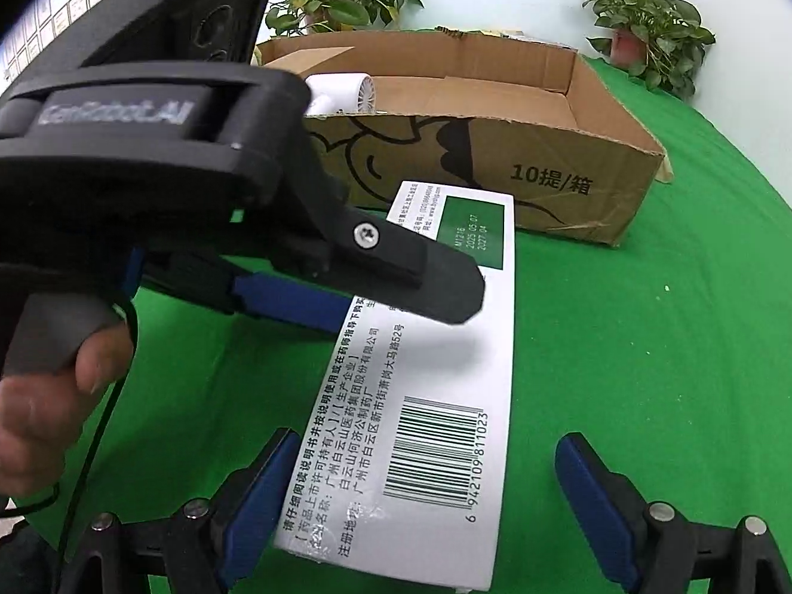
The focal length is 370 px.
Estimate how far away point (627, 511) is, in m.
0.07
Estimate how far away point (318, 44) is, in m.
0.40
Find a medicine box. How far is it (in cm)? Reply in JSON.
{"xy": [425, 456], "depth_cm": 10.5}
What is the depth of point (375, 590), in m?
0.11
